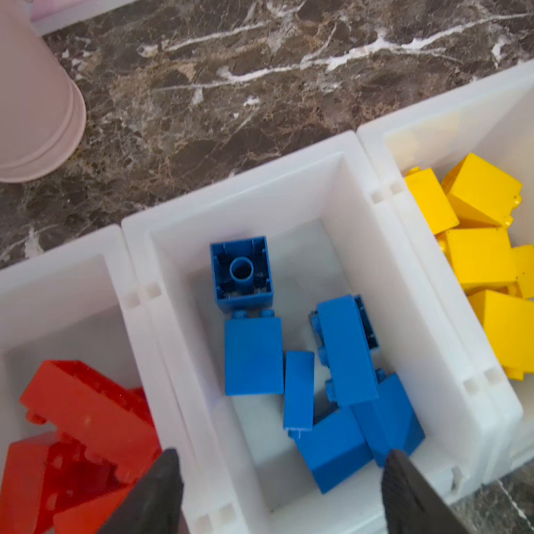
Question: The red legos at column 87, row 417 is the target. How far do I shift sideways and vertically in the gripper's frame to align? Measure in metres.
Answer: 0.083 metres to the left, 0.034 metres down

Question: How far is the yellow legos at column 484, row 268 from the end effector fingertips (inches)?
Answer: roughly 6.8 inches

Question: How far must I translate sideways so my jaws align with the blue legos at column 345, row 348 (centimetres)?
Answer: 3.3 centimetres to the right

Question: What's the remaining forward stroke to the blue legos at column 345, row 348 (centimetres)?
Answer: roughly 7.4 centimetres

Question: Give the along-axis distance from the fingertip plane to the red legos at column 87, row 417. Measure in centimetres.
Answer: roughly 4.9 centimetres

